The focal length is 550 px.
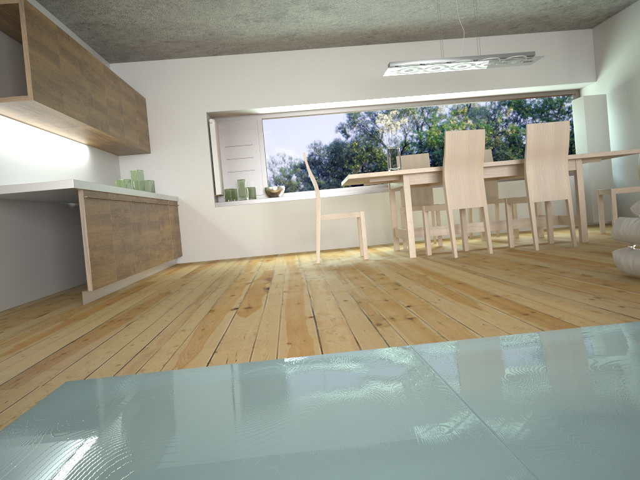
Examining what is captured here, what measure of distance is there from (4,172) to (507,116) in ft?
19.5

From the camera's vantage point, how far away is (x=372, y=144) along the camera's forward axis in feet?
23.7

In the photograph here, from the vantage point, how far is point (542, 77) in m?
6.92

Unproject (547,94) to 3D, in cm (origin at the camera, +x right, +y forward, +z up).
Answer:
(301, 733, 170)

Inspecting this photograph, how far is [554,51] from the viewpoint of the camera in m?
6.92

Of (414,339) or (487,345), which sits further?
(414,339)

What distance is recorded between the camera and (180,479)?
101cm

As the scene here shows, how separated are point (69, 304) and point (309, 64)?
4.20 metres

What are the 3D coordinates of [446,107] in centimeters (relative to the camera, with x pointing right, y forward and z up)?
(166, 728, 153)

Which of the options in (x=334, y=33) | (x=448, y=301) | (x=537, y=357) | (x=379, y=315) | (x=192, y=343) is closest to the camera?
(x=537, y=357)

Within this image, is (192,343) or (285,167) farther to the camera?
(285,167)

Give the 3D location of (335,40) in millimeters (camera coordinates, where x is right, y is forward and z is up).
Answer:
(180, 6498, 2140)

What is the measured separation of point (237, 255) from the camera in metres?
6.72

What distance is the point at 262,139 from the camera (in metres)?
7.11

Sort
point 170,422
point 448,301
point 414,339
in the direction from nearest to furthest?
1. point 170,422
2. point 414,339
3. point 448,301

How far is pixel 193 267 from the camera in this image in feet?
19.2

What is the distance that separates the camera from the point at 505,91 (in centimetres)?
706

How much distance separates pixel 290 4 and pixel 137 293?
120 inches

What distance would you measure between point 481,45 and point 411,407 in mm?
6438

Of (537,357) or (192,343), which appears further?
(192,343)

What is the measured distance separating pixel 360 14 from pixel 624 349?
15.9 ft

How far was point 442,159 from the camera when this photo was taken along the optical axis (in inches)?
287

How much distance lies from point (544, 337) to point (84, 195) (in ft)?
9.66
